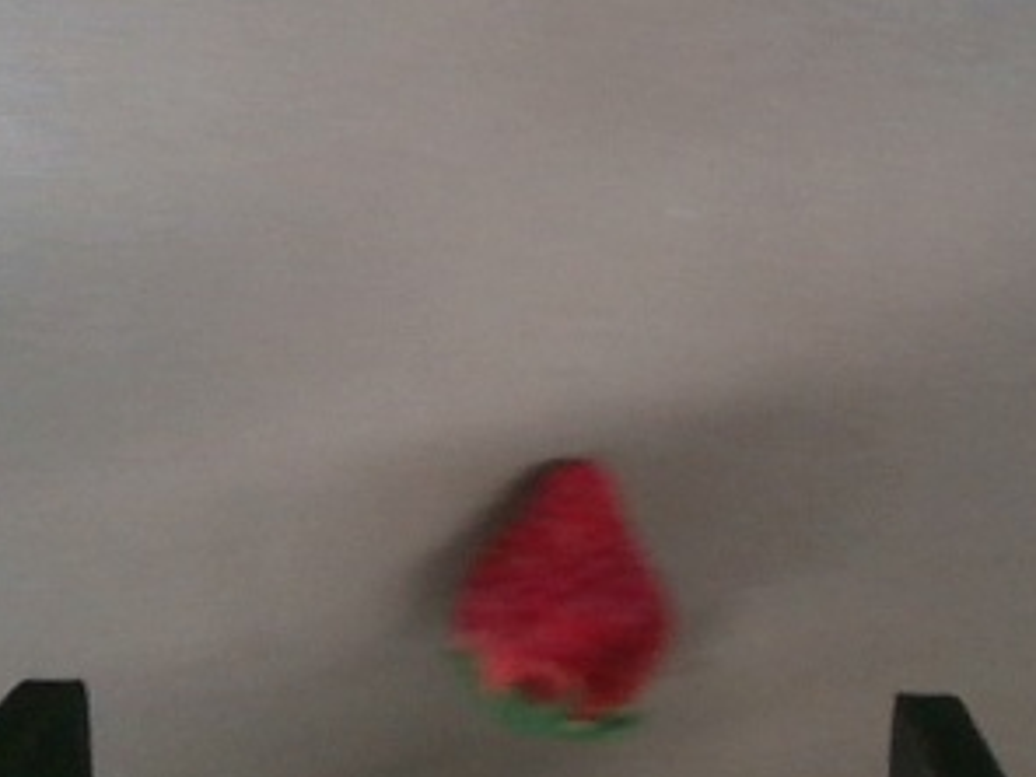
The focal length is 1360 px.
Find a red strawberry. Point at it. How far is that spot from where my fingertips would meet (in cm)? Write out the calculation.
Where the fingertips would meet: pixel (492, 769), depth ≈ 16.4 cm
Red strawberry: pixel (561, 624), depth ≈ 18.8 cm
Ahead = object depth - fingertip depth = 18.8 - 16.4 = 2.4 cm
Right of the fingertips ≈ 0.8 cm
Down from the fingertips ≈ -1.1 cm
Total distance = √(ahead² + right² + down²) = √(2.4² + 0.8² + (-1.1)²) = 2.8 cm
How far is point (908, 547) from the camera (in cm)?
21.1
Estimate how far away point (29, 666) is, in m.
0.209
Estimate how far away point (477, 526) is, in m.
0.208
